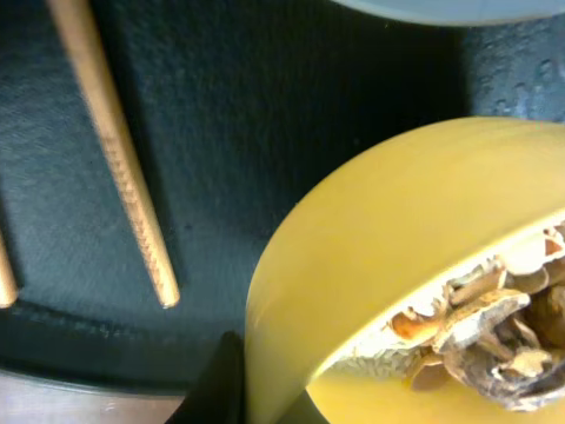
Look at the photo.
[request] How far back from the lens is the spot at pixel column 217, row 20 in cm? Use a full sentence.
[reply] From where the picture was taken, the spot at pixel column 217, row 20 is about 9.6 cm away.
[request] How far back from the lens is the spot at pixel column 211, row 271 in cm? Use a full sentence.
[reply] From where the picture was taken, the spot at pixel column 211, row 271 is about 14.9 cm away.
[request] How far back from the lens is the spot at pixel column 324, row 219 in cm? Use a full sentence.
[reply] From where the picture was taken, the spot at pixel column 324, row 219 is about 7.9 cm away.
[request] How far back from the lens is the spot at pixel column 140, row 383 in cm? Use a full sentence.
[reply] From where the picture was taken, the spot at pixel column 140, row 383 is about 16.4 cm away.
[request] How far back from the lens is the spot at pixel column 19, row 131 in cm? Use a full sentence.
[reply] From where the picture was taken, the spot at pixel column 19, row 131 is about 10.5 cm away.
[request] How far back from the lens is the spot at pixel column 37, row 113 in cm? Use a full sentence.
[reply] From where the picture was taken, the spot at pixel column 37, row 113 is about 10.3 cm away.
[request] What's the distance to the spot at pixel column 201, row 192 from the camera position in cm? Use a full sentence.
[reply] By my estimate, the spot at pixel column 201, row 192 is 12.7 cm from the camera.
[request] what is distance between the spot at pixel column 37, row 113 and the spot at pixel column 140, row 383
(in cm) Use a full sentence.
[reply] Going straight from the spot at pixel column 37, row 113 to the spot at pixel column 140, row 383 covers 12.1 cm.
